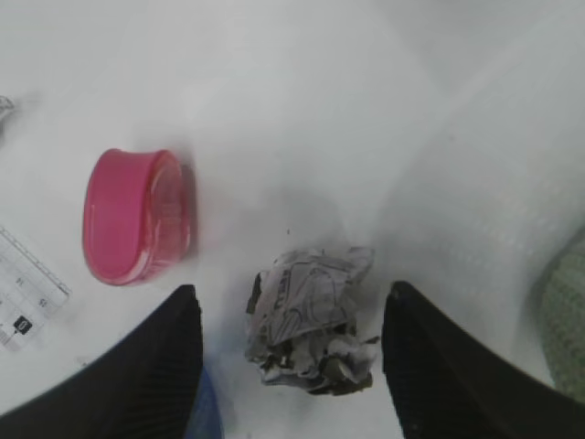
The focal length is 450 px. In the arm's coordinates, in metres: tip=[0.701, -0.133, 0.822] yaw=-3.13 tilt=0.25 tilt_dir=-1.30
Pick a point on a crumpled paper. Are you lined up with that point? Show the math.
Crumpled paper: at (311, 320)
Going straight down, the gripper lands at: (291, 288)
Error right in the picture ≈ 0.006 m
Error up in the picture ≈ -0.006 m
Picture right, in the arm's axes = (cos(yaw), sin(yaw)) = (cos(-3.13), sin(-3.13)) = (-1.000, -0.012)
Picture up, in the arm's axes = (-sin(yaw), cos(yaw)) = (0.012, -1.000)
Move = error right × picture right + error up × picture up = 0.006 × (-1.000, -0.012) + (-0.006) × (0.012, -1.000) = (-0.006, 0.006) m
Target = tip + move = (0.701, -0.133) + (-0.006, 0.006) = (0.695, -0.127) m
Length of the move = √((-0.006)² + 0.006²) = 0.008 m
Lined up (within 0.02 m)? 0.008 < 0.02, so yes
